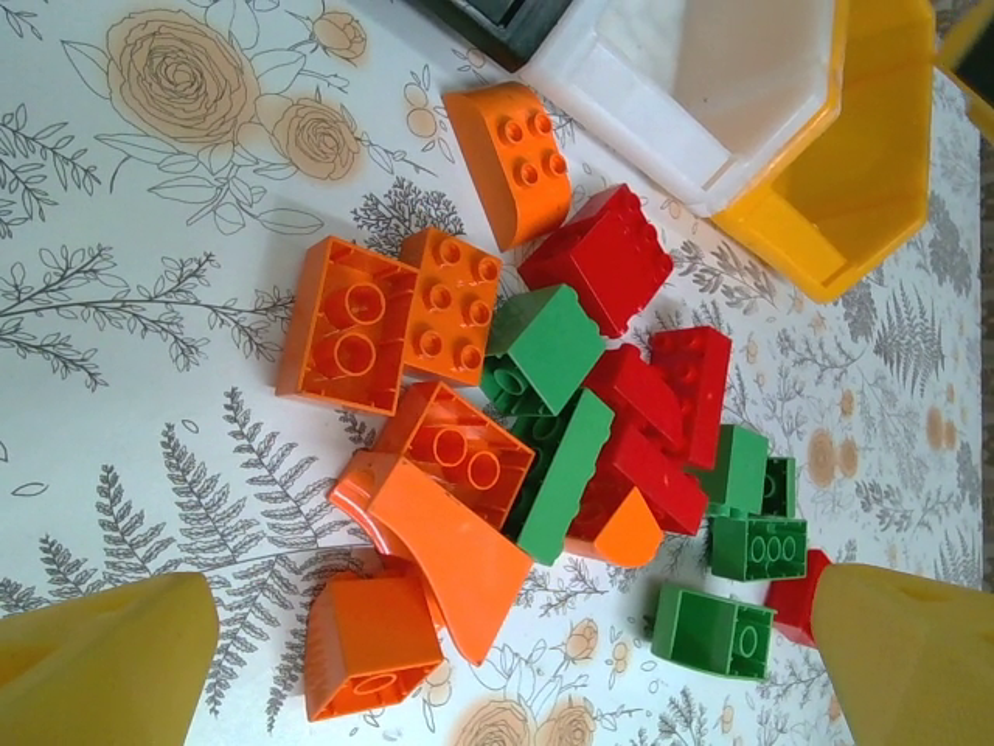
Gripper pointing at the orange curved brick near (502, 125) with under 3 centimeters of offset from its axis? Answer yes or no.
Answer:
no
I need to know whether the orange plastic cube near (344, 358) is less than 20 centimeters from the hand's fingertips. Answer yes or no.
Answer:
yes
Quick one: lateral offset from the jaws to the green brick near (544, 348)? Tell me briefly.
Answer:
That's 1.3 centimeters right.
Estimate the camera's range to the orange curved brick near (502, 125). Tell me briefly.
Answer:
Roughly 22.2 centimeters from the viewpoint.
